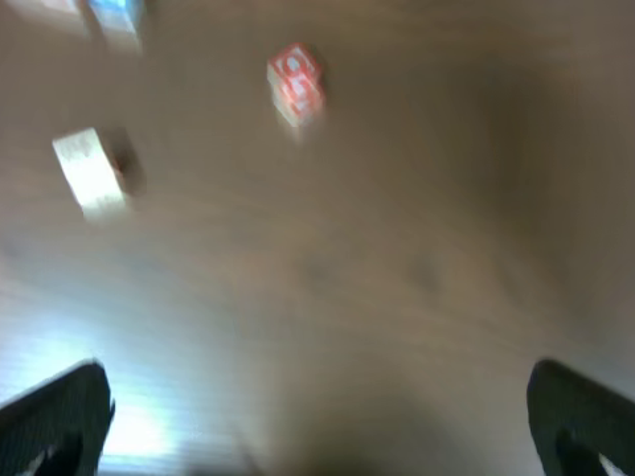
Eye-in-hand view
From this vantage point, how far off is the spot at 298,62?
322 millimetres
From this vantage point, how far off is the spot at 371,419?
354 millimetres
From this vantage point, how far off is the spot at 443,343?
366 millimetres
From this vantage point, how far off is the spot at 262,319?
343 millimetres
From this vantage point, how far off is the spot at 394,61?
367 millimetres
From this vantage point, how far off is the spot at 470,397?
368 millimetres
